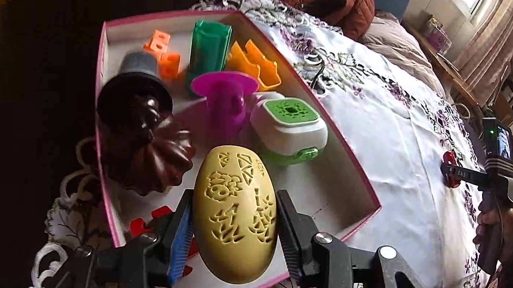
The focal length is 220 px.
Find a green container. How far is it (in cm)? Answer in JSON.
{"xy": [209, 45], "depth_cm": 19.0}
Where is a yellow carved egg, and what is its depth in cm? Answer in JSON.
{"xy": [237, 231], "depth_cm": 8.6}
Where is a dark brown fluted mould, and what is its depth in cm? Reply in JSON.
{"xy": [153, 162], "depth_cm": 12.7}
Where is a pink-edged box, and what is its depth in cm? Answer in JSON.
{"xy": [175, 22], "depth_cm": 25.6}
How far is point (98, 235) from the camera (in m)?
0.12
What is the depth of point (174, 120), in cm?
15.1
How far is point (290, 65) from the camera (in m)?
0.22
